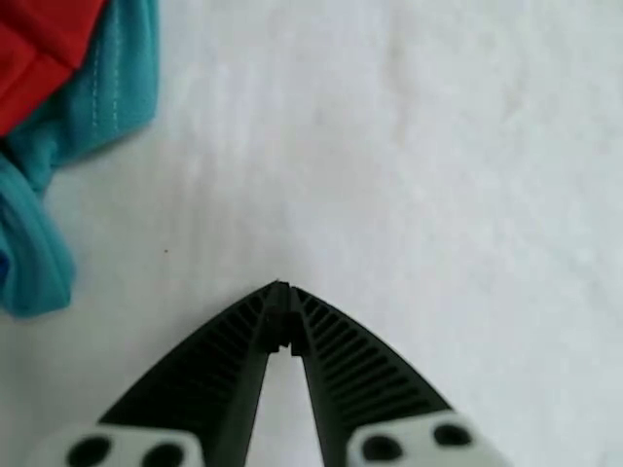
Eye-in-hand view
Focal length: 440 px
- depth check: the point at (x=392, y=286) vs the point at (x=6, y=42), which is farther
- It would be the point at (x=392, y=286).
- Using depth, how far is the point at (x=137, y=123) from the point at (x=515, y=405)?
- Approximately 0.136 metres.
- How much distance separates the camera from the point at (x=515, y=405)?
- Maybe 0.129 metres.
- Could you check if the point at (x=501, y=255) is closer to the camera than 0.21 metres? Answer yes or no.
- yes
- How far into the scene is the point at (x=137, y=123), counting from the camera?
- Roughly 0.124 metres from the viewpoint.
- Judging from the image, how far is the point at (x=506, y=198) from the point at (x=392, y=286)?
- Best guess: 0.040 metres.
- Give the depth of the point at (x=347, y=270) relative to the camera.
- I'd say 0.130 metres.
